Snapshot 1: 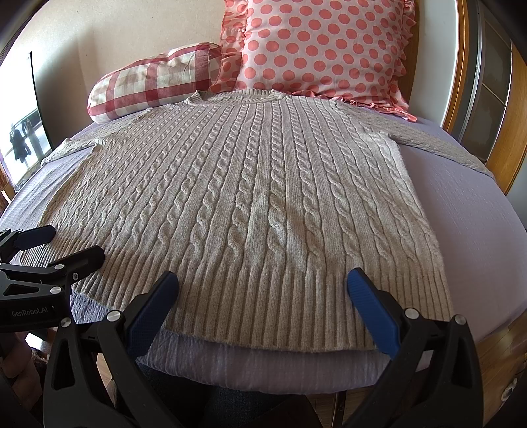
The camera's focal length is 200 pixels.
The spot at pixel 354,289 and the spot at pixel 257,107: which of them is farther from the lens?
The spot at pixel 257,107.
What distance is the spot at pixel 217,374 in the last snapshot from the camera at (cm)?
8.1 centimeters.
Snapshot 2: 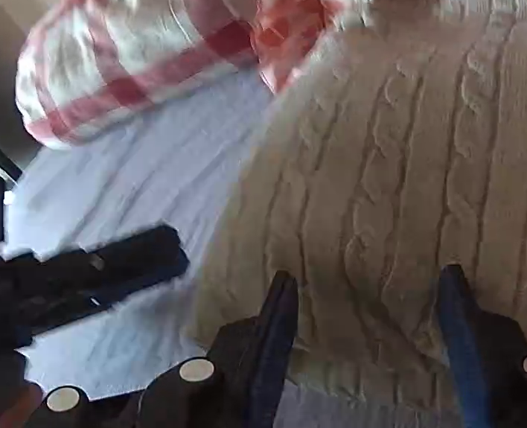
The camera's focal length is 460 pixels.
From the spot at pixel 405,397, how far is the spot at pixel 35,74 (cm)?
52.5 centimeters.
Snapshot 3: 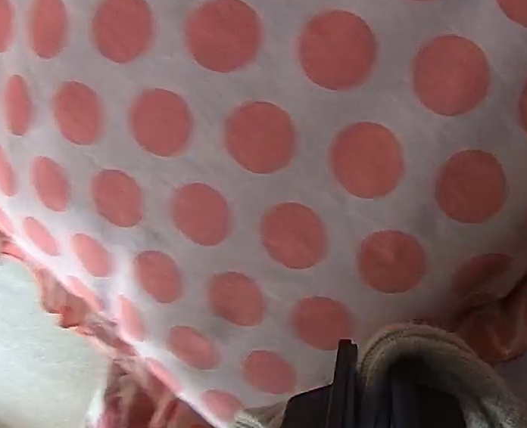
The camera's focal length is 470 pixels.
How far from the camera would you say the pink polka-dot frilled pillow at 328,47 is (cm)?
15.6 centimeters.
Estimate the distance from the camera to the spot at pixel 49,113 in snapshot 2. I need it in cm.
49.6 centimeters.
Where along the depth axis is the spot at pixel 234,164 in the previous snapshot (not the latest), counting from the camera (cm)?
30.4 centimeters.
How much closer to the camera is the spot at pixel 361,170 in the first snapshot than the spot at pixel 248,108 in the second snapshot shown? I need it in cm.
14.4 centimeters.
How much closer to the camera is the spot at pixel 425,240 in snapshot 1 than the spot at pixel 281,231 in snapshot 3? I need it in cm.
6.3 centimeters.
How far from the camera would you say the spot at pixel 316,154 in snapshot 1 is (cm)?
21.6 centimeters.
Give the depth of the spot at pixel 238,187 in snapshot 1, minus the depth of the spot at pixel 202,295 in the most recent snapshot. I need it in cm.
-4.3 centimeters.
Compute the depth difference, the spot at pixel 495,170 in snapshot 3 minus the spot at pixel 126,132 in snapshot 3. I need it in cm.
-3.4 centimeters.
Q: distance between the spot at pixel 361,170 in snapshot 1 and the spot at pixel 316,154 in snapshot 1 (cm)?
5.4 centimeters.
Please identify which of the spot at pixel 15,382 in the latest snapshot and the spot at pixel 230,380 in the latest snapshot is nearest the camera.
The spot at pixel 230,380 in the latest snapshot.
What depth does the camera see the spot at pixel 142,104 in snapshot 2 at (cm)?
44.2 centimeters.
